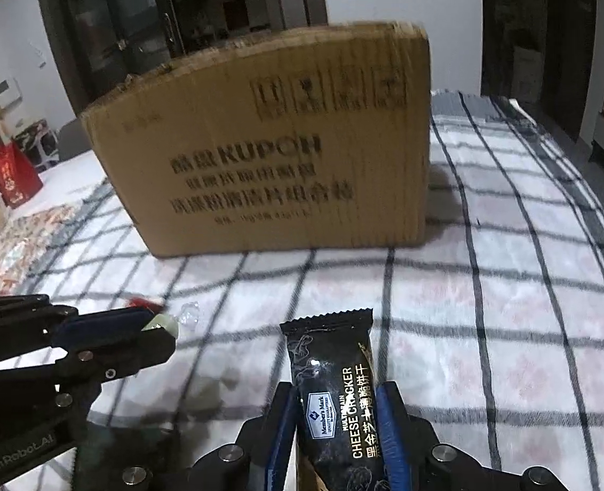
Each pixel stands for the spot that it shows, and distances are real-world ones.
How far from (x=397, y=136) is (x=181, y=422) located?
0.689 feet

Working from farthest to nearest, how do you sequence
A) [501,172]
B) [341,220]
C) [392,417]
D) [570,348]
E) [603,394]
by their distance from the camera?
[501,172] > [341,220] > [570,348] > [603,394] > [392,417]

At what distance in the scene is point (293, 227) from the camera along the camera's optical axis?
0.783 ft

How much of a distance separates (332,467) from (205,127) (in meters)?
0.19

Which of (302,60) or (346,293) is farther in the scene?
(346,293)

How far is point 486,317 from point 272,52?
20.0cm

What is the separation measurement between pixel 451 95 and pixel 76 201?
702 mm

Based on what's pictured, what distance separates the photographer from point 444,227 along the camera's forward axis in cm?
24.8

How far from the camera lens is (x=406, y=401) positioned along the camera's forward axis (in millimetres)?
152

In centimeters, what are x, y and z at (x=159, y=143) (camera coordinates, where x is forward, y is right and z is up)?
(20.1, -9.6, 7.2)

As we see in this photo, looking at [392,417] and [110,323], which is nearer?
[392,417]

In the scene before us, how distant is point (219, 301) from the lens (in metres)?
0.23

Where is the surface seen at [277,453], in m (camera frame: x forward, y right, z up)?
(0.075, -0.008, -0.055)

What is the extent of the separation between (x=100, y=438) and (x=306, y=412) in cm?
15.5

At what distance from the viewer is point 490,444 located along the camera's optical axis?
0.401 ft

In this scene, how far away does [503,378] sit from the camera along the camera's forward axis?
14.7cm

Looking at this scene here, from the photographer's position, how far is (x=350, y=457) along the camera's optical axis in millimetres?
96

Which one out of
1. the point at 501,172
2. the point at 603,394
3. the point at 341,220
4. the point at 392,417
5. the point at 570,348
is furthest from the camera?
the point at 501,172

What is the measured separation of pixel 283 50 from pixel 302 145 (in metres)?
0.06

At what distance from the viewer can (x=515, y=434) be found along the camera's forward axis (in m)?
0.12

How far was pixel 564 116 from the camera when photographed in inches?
79.83

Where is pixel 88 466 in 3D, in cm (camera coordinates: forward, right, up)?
(14.1, -14.3, -12.9)

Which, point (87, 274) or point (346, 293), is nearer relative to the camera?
point (346, 293)
